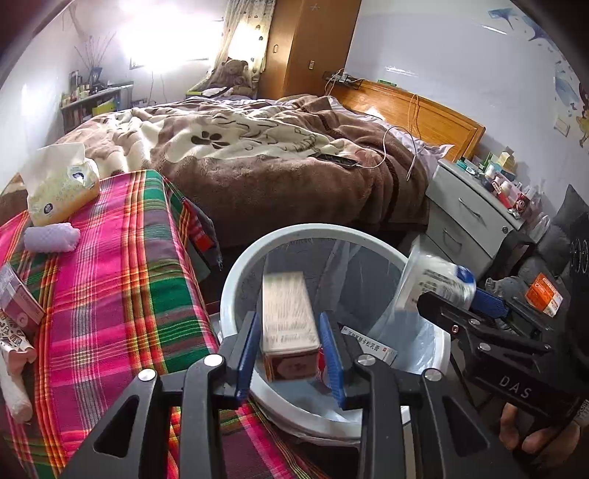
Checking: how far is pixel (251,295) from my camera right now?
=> ~250 mm
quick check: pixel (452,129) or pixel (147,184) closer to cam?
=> pixel (147,184)
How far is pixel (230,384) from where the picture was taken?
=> ~67 mm
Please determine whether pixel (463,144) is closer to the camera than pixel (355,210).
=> no
